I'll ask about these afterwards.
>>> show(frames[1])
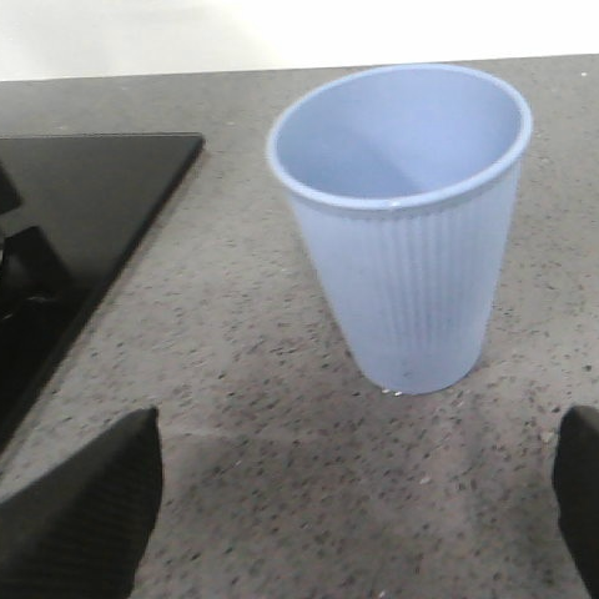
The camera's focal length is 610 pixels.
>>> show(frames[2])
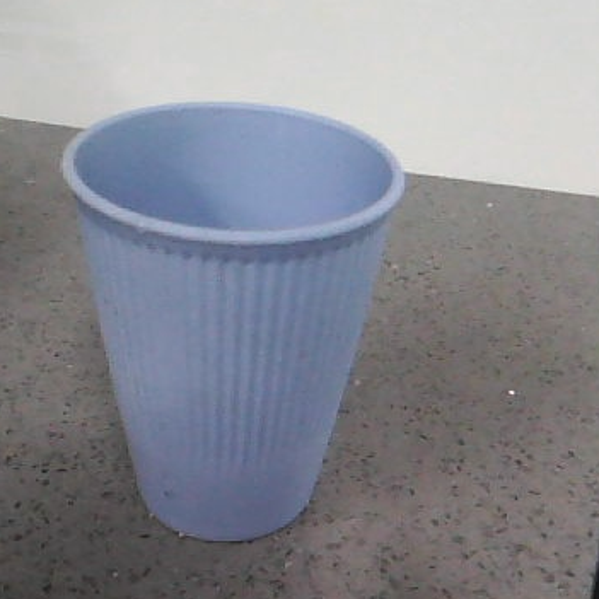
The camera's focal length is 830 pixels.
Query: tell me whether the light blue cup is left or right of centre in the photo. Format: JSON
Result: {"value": "left"}
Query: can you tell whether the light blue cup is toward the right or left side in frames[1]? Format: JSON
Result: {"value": "right"}
